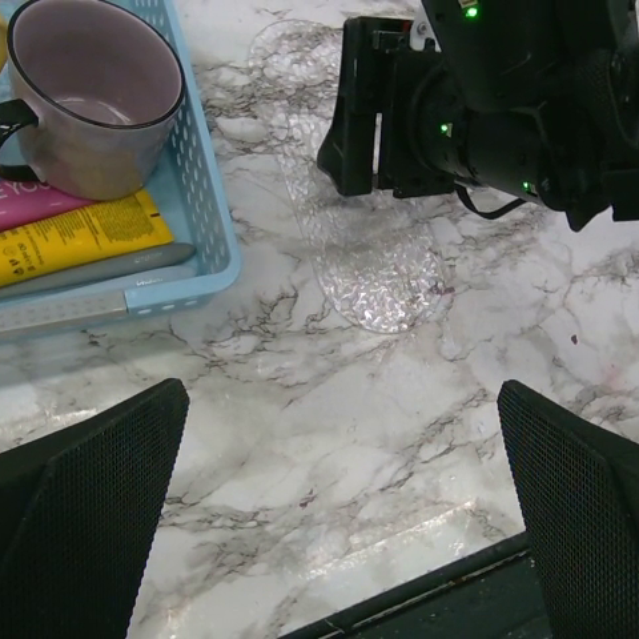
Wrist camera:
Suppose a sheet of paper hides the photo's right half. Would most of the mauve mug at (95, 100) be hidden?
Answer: no
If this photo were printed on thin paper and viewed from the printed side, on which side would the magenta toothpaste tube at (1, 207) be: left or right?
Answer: left
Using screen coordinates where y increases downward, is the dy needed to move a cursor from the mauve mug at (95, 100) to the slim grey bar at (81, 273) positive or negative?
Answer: positive
